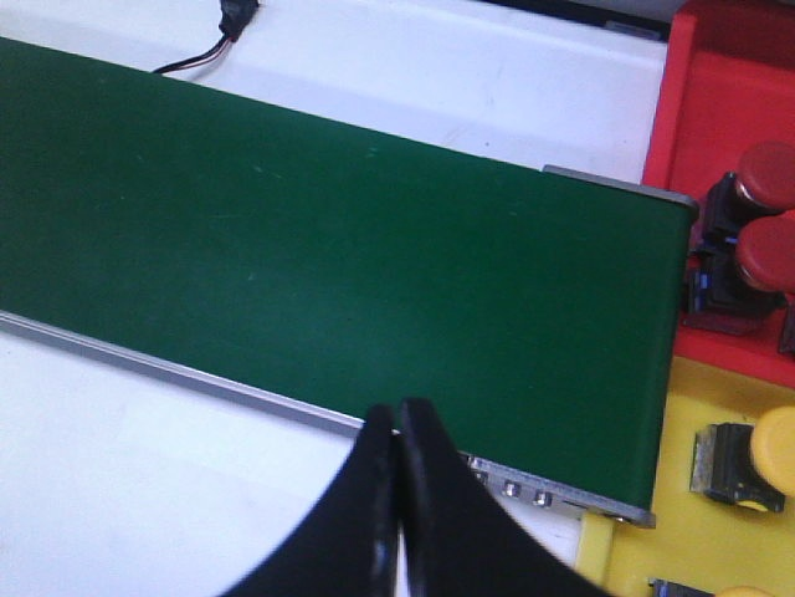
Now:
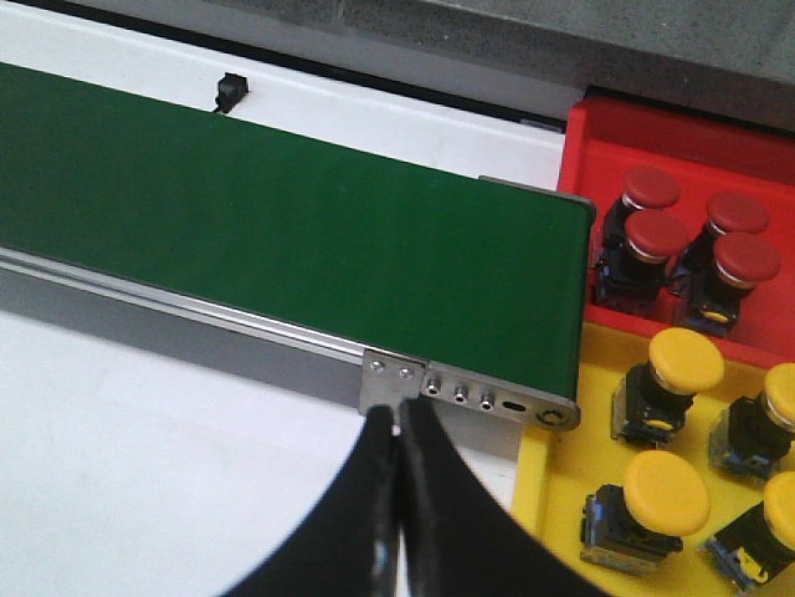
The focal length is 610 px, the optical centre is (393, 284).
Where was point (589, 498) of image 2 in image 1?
[656, 580]
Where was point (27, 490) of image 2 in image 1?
[60, 552]
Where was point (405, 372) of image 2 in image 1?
hidden
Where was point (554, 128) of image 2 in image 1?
[651, 33]
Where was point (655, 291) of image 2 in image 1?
[765, 312]
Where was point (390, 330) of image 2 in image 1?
hidden
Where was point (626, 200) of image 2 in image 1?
[740, 189]
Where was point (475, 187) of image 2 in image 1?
[538, 186]
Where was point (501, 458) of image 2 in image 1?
[558, 515]
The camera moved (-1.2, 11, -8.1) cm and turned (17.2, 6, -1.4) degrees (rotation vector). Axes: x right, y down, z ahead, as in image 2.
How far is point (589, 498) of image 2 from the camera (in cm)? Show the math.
In image 1: (656, 580)
Lens distortion: small
Corrected for the turn = (656, 580) rotated by (-17.2, -6, 1.4) degrees = (622, 840)
Shift in y = 840 - 498 = 342 px
Pixels from centre = 840 - 284 = 556 px
Depth = (focal length × move down - pixels from centre × move ahead) / shift = (610 × 11 - 556 × (-8.1)) / 342 = (6710 - (-4503.6)) / 342 = 11213.6 / 342 = 32.8 cm
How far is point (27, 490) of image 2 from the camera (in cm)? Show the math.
In image 1: (60, 552)
Lens distortion: small
Corrected for the turn = (60, 552) rotated by (-17.2, -6, 1.4) degrees = (-127, 835)
Shift in y = 835 - 490 = 345 px
Pixels from centre = 835 - 284 = 551 px
Depth = (focal length × move down - pixels from centre × move ahead) / shift = (610 × 11 - 551 × (-8.1)) / 345 = (6710 - (-4463.1)) / 345 = 11173.1 / 345 = 32.4 cm
